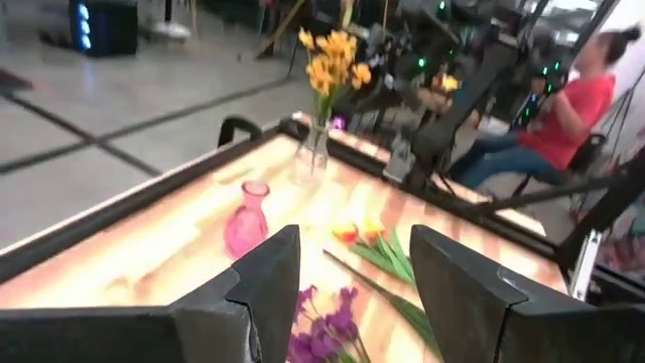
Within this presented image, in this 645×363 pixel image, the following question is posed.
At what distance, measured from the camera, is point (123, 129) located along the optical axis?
216.4 cm

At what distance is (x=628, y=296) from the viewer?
0.70 metres

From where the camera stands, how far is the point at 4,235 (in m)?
1.29

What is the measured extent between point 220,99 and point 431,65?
282.4 centimetres

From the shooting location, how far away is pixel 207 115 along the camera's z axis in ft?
8.91

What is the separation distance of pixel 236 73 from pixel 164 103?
133.0 centimetres

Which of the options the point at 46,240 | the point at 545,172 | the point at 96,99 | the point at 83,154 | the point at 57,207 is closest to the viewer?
the point at 46,240

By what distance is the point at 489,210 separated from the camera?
0.74 metres

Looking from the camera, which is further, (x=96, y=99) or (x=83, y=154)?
(x=96, y=99)

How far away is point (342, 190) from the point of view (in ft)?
2.32

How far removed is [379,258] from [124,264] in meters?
0.37

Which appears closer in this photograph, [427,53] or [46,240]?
[46,240]

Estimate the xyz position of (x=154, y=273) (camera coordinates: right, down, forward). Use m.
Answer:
(-0.212, 0.111, 0.403)

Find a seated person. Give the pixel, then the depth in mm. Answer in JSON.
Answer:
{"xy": [574, 101], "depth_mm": 1778}

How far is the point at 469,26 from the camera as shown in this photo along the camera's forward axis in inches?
21.24

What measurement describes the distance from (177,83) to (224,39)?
6.803 feet

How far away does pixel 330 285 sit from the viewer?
474 mm

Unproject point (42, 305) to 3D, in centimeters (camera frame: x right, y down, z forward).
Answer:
(-29.2, 12.4, 33.4)
